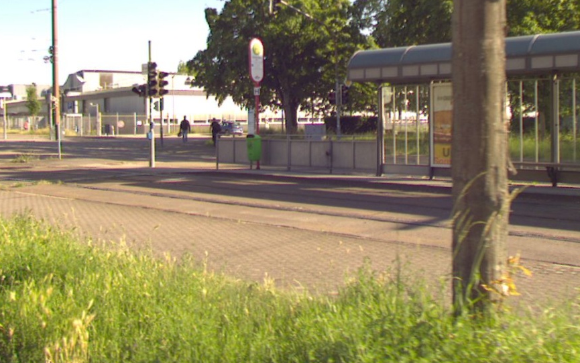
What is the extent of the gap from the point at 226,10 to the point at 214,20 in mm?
8052

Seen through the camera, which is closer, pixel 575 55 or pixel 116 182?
pixel 575 55

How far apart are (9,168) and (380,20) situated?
3599cm

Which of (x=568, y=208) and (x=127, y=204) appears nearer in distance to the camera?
(x=568, y=208)

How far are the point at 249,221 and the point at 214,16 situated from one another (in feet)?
92.9

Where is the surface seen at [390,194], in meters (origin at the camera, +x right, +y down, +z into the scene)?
(1.98, 0.25, 13.38)

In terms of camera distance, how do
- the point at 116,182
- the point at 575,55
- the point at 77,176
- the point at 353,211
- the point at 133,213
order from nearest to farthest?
the point at 133,213, the point at 353,211, the point at 575,55, the point at 116,182, the point at 77,176

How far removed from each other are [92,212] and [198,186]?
5.57 m

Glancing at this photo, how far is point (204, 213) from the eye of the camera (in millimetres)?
10768

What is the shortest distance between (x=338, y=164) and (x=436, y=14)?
38.0ft

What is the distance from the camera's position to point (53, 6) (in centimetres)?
5125

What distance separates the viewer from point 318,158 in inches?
688

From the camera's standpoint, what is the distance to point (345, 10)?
35.2 metres

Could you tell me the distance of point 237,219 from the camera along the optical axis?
1020 centimetres

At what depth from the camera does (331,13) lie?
107 feet

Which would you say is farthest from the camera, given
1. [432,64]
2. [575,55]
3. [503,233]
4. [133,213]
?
[432,64]

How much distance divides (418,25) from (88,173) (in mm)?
15649

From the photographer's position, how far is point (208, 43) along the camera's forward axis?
136 ft

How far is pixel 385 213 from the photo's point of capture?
10710 millimetres

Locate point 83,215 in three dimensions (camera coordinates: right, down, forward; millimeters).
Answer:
(-3022, 480, 9770)

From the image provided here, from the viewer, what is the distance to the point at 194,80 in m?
44.4

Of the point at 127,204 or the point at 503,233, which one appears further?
the point at 127,204

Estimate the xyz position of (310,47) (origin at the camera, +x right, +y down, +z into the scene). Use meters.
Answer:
(1.12, -7.10, 36.27)
